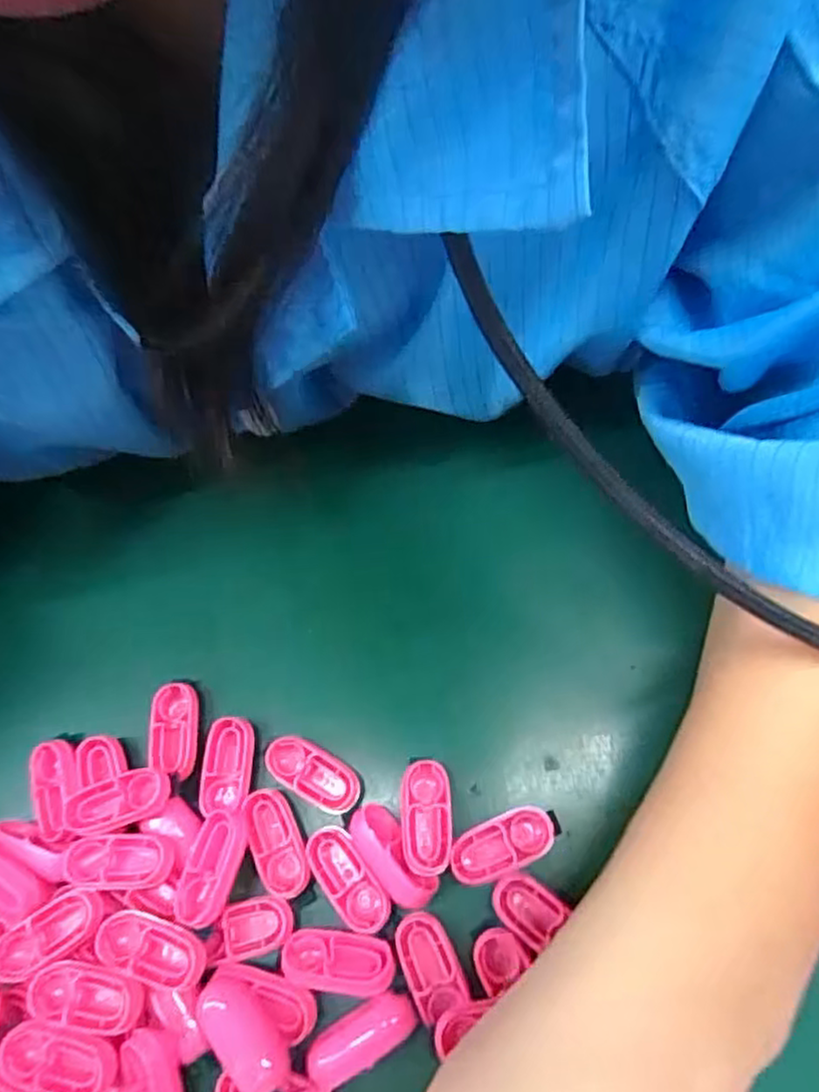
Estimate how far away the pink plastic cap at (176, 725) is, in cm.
24.3
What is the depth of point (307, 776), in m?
0.23
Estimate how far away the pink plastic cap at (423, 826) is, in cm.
22.2
